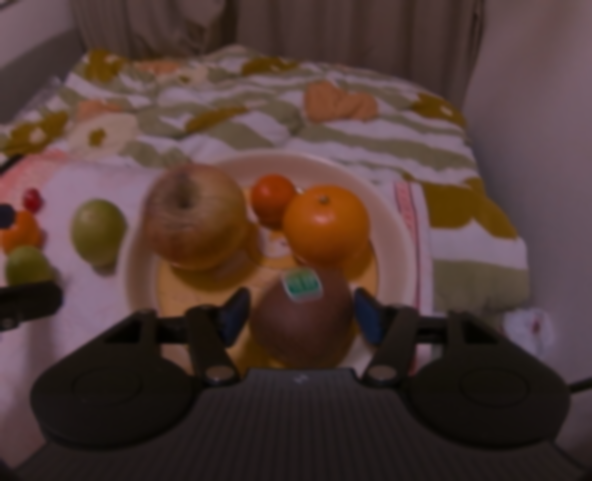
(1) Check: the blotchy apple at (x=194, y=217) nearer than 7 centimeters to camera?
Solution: nope
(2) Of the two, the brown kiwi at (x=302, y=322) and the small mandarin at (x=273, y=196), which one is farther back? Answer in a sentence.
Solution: That's the small mandarin.
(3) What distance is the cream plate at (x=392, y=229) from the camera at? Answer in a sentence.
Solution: I'd say 18.9 centimeters.
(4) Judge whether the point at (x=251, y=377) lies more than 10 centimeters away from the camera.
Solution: nope
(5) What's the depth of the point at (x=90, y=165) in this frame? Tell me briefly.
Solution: 28.5 centimeters or so.
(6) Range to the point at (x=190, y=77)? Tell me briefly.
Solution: Roughly 87.1 centimeters from the viewpoint.
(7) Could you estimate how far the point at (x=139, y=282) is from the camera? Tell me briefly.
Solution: Around 16.2 centimeters.
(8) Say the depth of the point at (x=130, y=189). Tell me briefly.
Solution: Roughly 25.1 centimeters.
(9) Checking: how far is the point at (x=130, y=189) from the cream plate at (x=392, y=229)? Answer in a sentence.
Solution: They're about 25.5 centimeters apart.
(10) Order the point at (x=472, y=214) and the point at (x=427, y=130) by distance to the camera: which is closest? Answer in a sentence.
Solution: That would be the point at (x=472, y=214).
